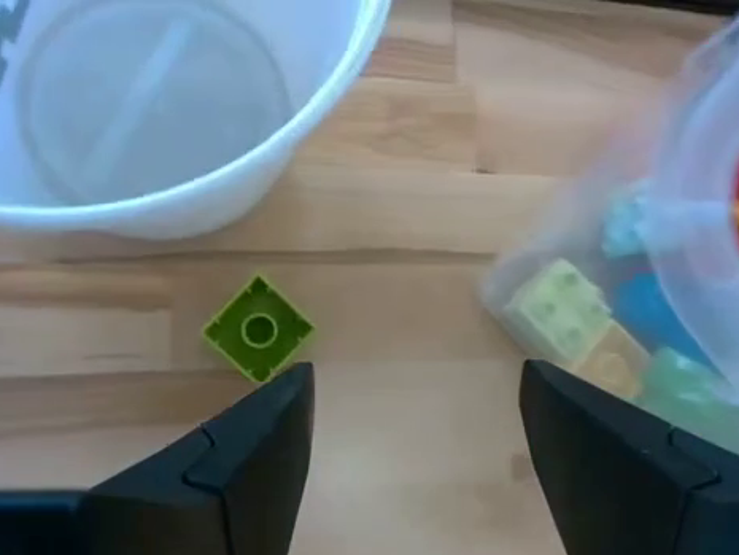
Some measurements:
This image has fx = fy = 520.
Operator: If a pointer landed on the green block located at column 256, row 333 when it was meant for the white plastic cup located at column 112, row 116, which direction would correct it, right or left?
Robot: Left.
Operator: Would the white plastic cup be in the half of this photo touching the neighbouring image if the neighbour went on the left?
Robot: Yes.
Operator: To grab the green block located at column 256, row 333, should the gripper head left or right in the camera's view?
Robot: Left.
